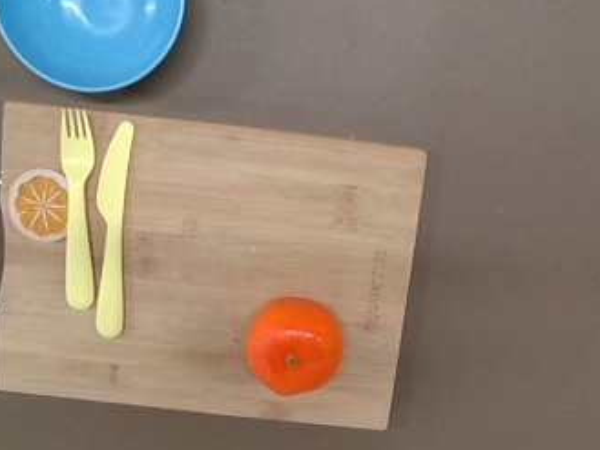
Is the spot at pixel (135,281) more distant from the camera than 1000 mm? -> No
How far from the camera would you say the spot at pixel (542,19) is (mm)? -> 547
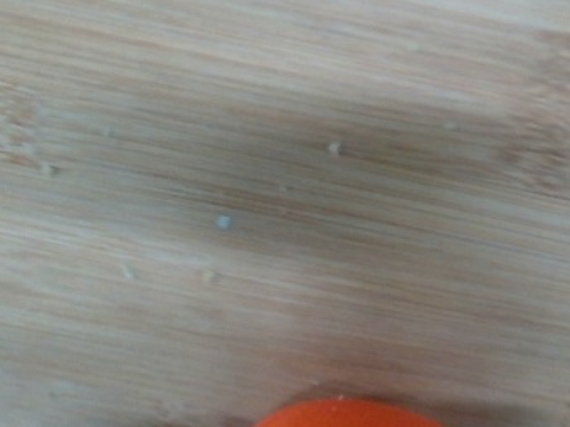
Is the spot at pixel (88,380) more distant from the camera than 400 mm? -> No
How far from the camera would you say the spot at pixel (547,384) is (mm)? -> 162
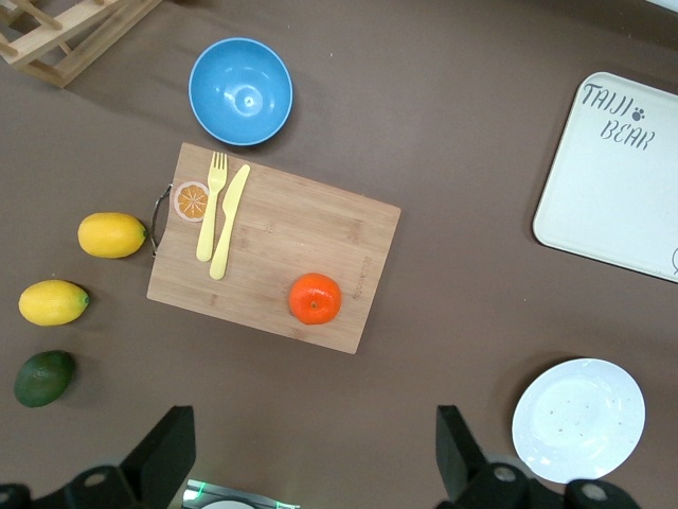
Is the spot at pixel (431,103) more distant from the camera than 300 mm? -> Yes
How far from the camera would you say the spot at pixel (61,188) is (mm)? -> 586
